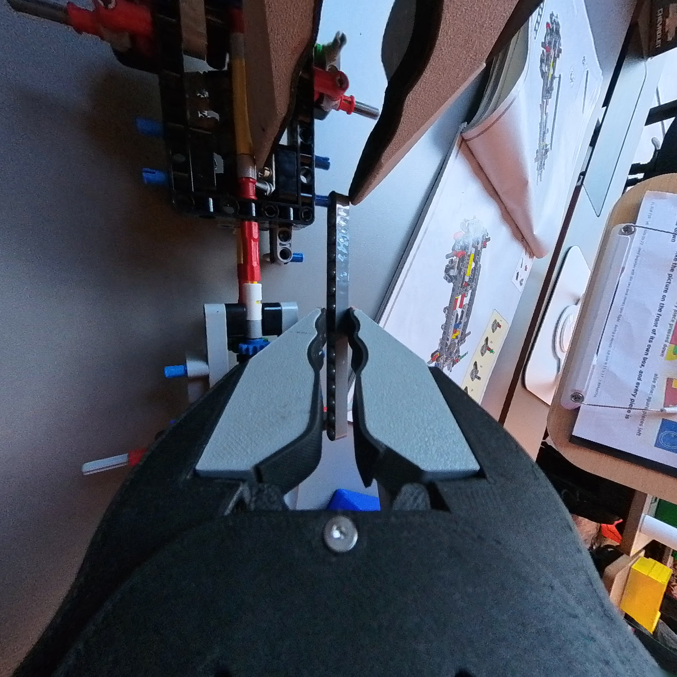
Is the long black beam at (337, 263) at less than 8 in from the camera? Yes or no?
Yes.
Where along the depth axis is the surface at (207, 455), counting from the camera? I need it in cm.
6.7 cm.
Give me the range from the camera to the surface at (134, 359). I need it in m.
0.144 m.
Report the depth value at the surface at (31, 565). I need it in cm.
13.4 cm.
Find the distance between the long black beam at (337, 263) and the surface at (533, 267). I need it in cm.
34.6 cm.
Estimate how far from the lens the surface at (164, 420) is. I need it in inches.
6.2 in.
